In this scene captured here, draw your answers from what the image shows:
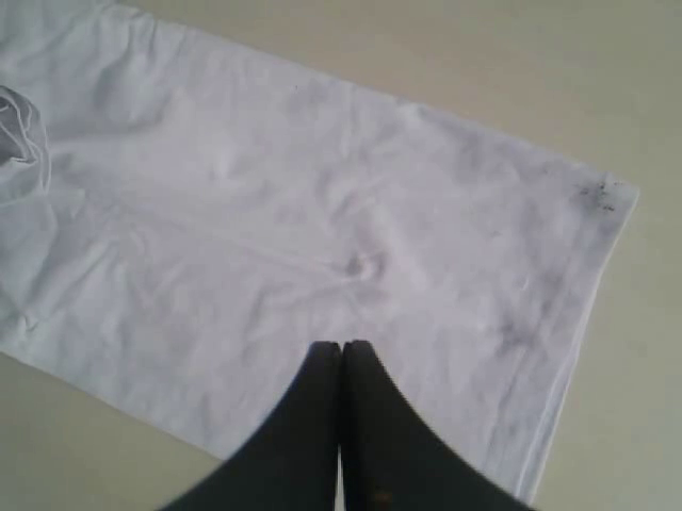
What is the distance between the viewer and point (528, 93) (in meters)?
0.340

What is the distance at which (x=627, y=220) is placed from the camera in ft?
1.046

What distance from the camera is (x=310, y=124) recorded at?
33.8 cm

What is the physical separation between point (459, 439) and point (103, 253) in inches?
9.28

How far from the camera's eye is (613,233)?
0.318 meters

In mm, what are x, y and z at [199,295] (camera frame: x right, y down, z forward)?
(-84, 35, 315)

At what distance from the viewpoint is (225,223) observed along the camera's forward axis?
1.066 feet

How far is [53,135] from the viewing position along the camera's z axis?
0.340 metres

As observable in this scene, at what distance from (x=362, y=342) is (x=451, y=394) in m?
0.058

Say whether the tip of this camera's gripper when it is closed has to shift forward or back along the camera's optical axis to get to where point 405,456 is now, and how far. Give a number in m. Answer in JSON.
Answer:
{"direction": "back", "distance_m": 0.047}

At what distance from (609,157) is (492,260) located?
0.328 ft

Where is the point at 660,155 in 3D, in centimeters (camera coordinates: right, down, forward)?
(19.9, -5.0, 32.9)

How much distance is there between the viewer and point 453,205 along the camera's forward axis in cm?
32.4

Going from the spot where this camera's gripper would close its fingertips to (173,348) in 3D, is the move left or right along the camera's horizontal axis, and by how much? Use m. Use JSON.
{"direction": "left", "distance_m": 0.097}

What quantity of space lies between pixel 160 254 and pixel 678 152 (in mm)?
326

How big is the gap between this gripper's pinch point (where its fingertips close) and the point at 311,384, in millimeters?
27

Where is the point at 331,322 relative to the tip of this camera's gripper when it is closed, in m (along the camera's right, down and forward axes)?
(-0.004, 0.019, 0.190)

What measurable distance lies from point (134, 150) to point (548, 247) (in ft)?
0.864

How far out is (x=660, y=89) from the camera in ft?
1.112

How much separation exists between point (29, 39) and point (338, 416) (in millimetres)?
375

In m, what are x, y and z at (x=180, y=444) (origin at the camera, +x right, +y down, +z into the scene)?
(-0.090, 0.117, 0.298)

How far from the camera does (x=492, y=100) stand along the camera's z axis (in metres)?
0.340
